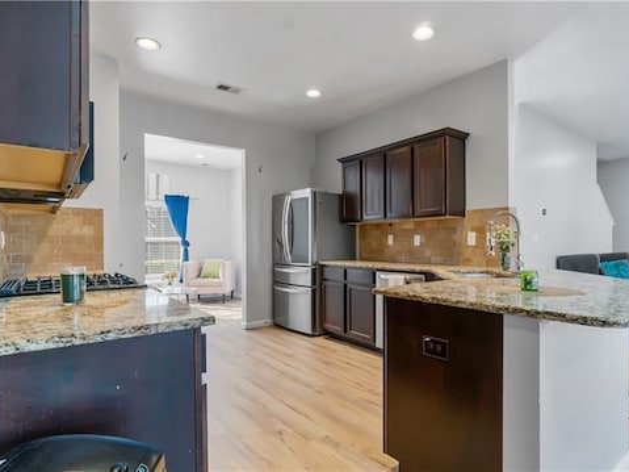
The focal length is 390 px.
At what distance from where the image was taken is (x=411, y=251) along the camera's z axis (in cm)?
433

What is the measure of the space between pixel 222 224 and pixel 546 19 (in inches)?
269

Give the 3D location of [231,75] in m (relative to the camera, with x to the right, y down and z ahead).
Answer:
(-0.77, -1.52, 3.74)

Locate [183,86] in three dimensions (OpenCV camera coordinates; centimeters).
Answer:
(-131, -151, 401)

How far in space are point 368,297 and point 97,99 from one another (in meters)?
2.96

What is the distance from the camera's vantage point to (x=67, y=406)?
3.49ft

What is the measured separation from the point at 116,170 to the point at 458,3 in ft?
9.47

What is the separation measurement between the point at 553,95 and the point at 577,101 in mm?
420

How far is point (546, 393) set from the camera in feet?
4.30

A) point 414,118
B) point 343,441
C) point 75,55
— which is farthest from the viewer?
point 414,118

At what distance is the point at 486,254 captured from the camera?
3.42 m

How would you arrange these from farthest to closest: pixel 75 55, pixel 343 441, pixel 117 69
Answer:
pixel 117 69
pixel 343 441
pixel 75 55

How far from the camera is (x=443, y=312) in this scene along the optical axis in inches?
61.8

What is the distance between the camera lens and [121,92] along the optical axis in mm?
4218

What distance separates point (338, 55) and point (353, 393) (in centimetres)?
273

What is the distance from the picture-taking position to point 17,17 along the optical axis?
0.94m

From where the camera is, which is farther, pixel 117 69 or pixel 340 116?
pixel 340 116

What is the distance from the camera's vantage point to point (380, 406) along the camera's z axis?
2.58m

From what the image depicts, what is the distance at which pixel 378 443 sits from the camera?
2.11 metres

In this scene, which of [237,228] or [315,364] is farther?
[237,228]

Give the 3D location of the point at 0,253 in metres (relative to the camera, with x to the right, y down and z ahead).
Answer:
(-1.73, 0.09, 2.31)

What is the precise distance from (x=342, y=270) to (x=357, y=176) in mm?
1133

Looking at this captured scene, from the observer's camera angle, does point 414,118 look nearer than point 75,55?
No
